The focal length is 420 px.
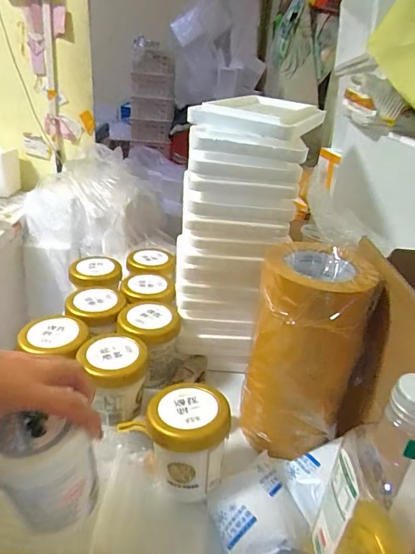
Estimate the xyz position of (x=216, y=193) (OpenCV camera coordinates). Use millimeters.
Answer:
(11, -108, 538)

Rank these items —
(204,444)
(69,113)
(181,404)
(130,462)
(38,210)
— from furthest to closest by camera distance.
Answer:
(69,113), (38,210), (130,462), (181,404), (204,444)

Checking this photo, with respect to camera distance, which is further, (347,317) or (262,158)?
(262,158)

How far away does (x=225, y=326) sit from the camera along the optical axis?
63.2cm

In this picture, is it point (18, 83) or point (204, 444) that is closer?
point (204, 444)

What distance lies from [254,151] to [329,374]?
281 mm

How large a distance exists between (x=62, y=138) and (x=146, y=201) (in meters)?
0.40

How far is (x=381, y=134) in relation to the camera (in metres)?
0.64

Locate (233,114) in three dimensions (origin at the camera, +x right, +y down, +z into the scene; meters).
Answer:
(0.033, -0.203, 0.520)

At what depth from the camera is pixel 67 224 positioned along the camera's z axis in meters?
1.35

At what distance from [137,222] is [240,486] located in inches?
44.37

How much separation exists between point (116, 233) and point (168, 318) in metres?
0.86

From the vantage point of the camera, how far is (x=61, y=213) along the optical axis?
136.1 cm

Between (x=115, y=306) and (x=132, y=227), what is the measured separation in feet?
2.83

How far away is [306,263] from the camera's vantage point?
0.51m

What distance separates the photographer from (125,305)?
627 mm

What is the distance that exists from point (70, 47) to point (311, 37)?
830mm

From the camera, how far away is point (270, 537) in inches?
16.46

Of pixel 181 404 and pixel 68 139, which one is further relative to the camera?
pixel 68 139

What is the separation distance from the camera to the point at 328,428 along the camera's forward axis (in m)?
0.49

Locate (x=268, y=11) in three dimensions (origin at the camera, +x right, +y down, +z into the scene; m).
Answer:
(0.365, -1.596, 2.502)

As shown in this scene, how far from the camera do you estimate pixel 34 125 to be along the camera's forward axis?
4.984 feet

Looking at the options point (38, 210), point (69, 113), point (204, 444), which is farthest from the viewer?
point (69, 113)
